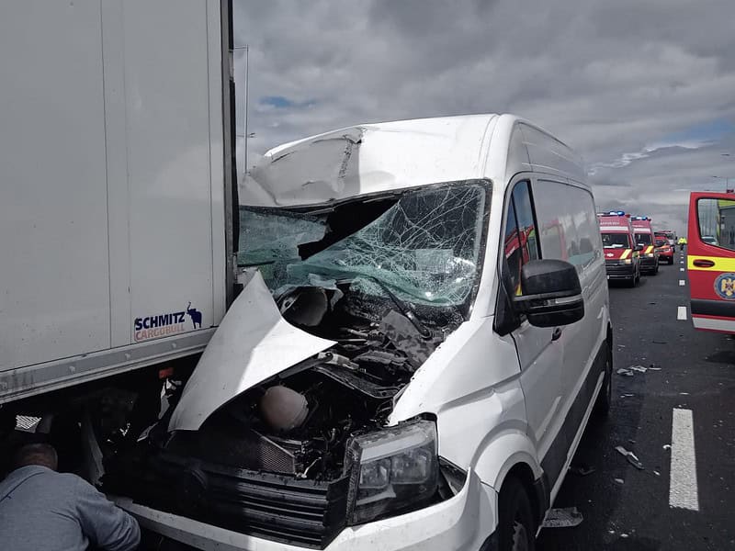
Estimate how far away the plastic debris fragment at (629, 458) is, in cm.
467.2
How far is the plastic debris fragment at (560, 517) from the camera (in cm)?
354.5
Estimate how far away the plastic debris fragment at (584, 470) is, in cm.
441.4
